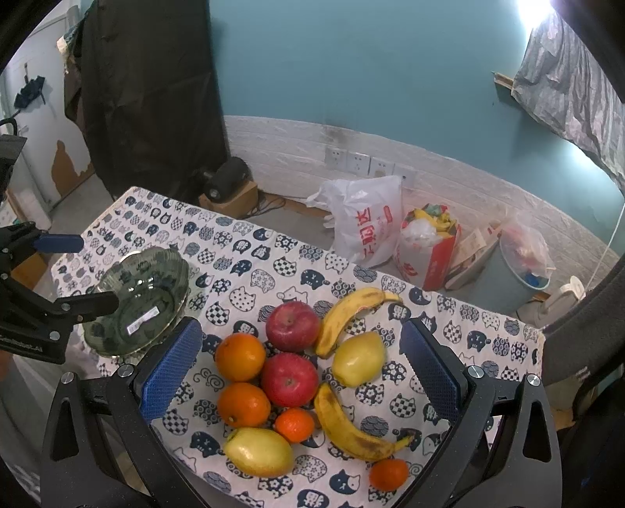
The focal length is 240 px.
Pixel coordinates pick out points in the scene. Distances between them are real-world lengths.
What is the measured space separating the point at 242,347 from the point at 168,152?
84.3 centimetres

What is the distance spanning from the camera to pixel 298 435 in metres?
0.22

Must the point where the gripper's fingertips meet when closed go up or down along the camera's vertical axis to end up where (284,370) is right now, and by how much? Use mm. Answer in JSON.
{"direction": "down", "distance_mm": 102}

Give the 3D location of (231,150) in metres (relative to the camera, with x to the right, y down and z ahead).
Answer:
(-0.344, -0.498, 1.060)

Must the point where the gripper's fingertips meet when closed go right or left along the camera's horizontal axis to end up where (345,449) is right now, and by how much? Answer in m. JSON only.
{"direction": "right", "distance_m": 0.051}

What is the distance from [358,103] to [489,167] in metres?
0.47

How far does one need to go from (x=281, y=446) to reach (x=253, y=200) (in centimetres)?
105.2

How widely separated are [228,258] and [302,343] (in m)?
0.23

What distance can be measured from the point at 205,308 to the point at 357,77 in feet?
2.47

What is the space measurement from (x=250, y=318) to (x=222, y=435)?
18.5 centimetres

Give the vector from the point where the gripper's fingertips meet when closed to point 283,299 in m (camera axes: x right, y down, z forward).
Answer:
(-0.032, 0.037, 0.253)

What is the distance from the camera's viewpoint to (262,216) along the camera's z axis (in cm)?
109.7

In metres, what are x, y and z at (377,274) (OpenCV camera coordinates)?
(0.126, 0.035, 0.389)

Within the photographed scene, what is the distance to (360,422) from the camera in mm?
260

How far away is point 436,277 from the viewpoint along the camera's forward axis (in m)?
0.70

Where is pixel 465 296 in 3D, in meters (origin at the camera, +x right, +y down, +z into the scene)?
(0.614, 0.164, 0.745)

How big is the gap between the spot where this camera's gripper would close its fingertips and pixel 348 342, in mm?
202

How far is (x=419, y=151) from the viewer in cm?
66.5

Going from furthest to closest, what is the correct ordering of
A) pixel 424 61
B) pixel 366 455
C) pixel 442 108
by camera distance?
pixel 442 108 > pixel 424 61 > pixel 366 455

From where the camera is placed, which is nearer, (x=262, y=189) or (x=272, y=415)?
(x=272, y=415)

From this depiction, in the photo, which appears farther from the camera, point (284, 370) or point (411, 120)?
point (411, 120)

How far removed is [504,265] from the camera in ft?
1.73

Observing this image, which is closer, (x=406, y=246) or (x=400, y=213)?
(x=406, y=246)

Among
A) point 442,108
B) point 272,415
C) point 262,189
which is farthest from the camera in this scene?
point 262,189

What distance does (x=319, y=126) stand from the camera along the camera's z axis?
2.566 ft

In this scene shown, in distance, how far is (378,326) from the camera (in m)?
0.35

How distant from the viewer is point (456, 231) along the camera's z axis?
2.114 feet
